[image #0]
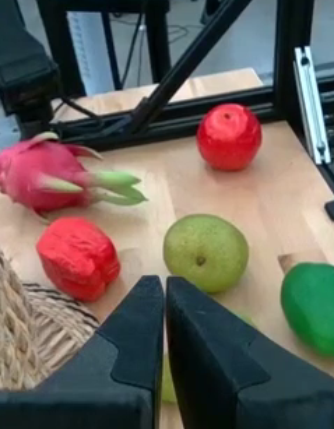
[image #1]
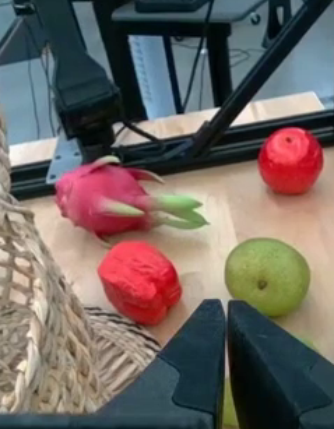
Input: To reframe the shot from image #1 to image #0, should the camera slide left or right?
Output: Right.
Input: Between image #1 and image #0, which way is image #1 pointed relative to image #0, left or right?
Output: Left.
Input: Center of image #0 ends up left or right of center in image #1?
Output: Right.
